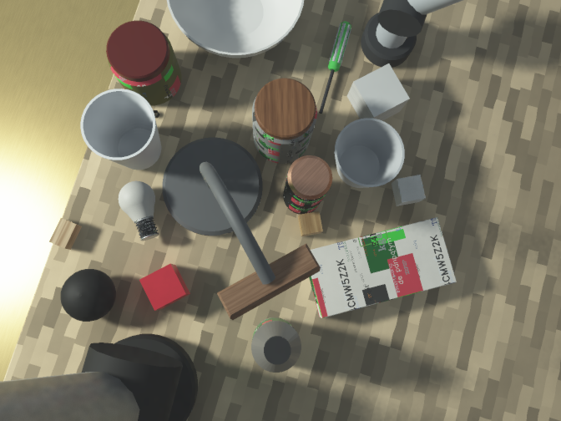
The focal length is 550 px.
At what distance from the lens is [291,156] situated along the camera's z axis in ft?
2.413

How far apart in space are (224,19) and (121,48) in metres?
0.178

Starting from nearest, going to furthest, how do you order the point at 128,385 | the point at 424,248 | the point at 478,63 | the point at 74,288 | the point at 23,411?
the point at 23,411 < the point at 128,385 < the point at 74,288 < the point at 424,248 < the point at 478,63

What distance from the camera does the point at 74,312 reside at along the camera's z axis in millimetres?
678

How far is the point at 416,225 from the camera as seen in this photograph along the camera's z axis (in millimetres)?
728

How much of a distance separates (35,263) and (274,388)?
91.1 cm

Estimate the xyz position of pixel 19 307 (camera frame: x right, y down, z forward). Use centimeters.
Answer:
(-65.1, 24.3, 138.0)

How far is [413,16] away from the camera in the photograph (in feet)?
2.150

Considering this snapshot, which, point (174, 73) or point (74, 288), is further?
point (174, 73)

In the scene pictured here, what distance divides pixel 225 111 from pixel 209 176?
308mm

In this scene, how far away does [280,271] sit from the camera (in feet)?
1.571

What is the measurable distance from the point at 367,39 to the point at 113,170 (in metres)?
0.400

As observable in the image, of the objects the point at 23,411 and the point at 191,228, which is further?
the point at 191,228

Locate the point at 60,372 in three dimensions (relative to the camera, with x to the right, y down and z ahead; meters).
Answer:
(-0.288, 0.212, 0.723)

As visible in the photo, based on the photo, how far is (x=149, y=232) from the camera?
28.35 inches

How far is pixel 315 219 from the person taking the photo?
73.6 centimetres

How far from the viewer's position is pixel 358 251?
72.0 centimetres

